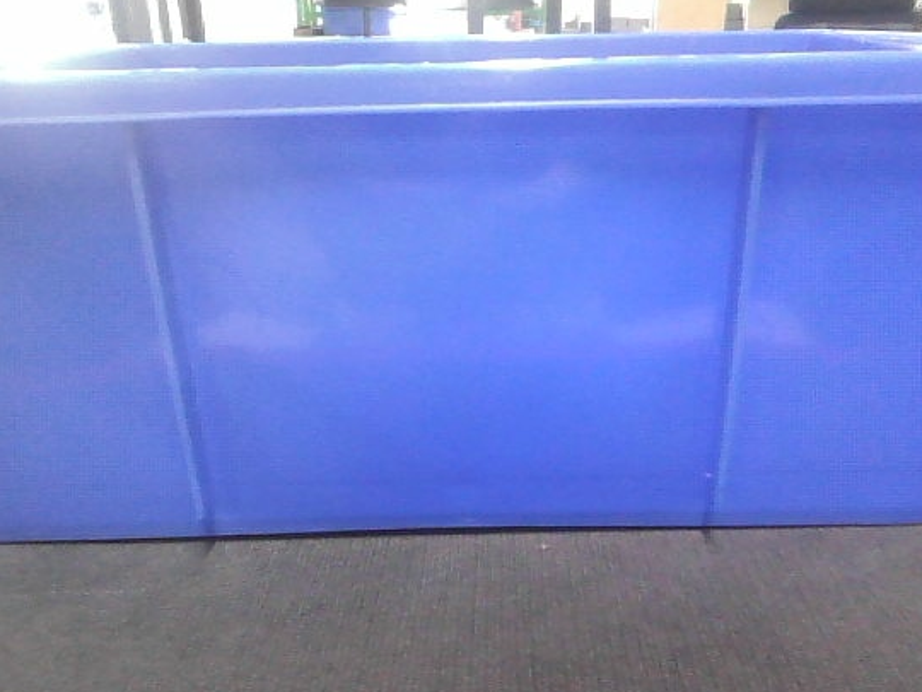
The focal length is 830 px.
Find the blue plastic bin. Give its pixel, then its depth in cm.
(296, 284), 28.3 cm
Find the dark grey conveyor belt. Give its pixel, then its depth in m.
(784, 668), 0.258 m
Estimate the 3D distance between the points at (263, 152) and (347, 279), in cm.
4.7
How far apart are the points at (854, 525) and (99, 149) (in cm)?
30.1
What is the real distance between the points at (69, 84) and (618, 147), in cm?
16.6
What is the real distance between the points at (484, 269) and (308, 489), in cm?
11.1
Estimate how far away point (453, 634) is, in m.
0.277
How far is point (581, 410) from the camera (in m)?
0.303
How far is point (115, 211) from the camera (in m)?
0.277
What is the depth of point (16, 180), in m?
0.273
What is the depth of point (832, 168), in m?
0.272
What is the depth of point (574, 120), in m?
0.263
